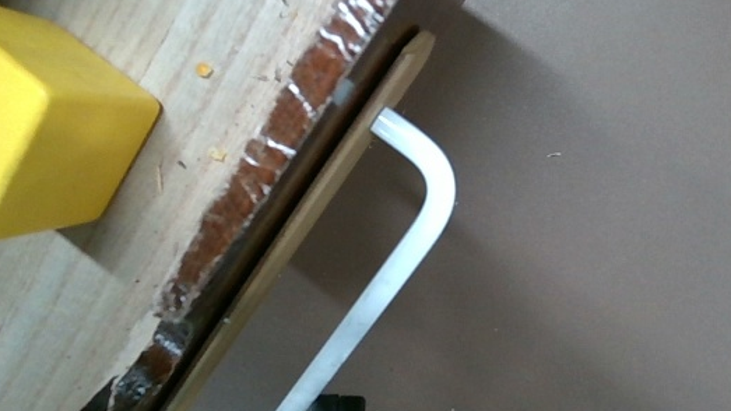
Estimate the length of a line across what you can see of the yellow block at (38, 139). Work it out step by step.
Physical size ≈ 6.1 cm
Opposite edges: (38, 18), (38, 229)
Size in pixels = 229 - 18 = 211 px
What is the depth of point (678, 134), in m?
0.26
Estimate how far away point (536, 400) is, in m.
0.29
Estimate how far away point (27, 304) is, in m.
0.18
